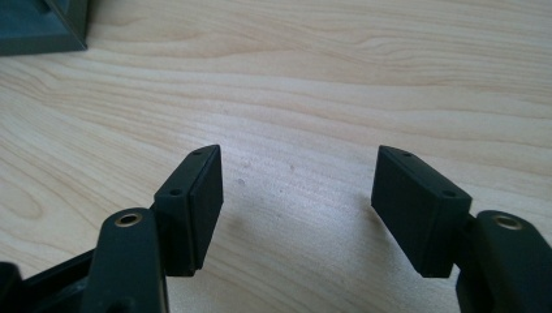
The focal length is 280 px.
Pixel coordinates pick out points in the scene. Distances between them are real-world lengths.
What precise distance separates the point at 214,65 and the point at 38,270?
124 millimetres

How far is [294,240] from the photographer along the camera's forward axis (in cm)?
10.9

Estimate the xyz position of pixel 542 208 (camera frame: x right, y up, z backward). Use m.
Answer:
(0.102, -0.020, -0.108)

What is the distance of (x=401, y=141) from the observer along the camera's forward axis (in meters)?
0.127

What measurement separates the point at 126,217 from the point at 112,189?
7.1 cm

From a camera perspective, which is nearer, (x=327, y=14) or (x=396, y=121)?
(x=396, y=121)

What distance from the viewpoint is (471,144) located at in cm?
12.4

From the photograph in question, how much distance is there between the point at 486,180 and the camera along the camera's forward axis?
11.5 centimetres

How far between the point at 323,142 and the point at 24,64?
19.1 centimetres

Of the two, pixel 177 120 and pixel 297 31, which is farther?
pixel 297 31

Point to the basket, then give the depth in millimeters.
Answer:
[43, 25], 168 millimeters

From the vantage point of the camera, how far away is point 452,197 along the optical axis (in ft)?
0.222

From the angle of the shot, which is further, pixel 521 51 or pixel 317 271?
pixel 521 51

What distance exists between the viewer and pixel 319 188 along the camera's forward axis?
119mm

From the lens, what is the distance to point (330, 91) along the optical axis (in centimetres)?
14.5

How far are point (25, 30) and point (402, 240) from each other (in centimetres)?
22.9

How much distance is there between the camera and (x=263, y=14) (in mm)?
182

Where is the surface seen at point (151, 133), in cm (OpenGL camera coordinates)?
(-6.2, 1.1, -14.0)
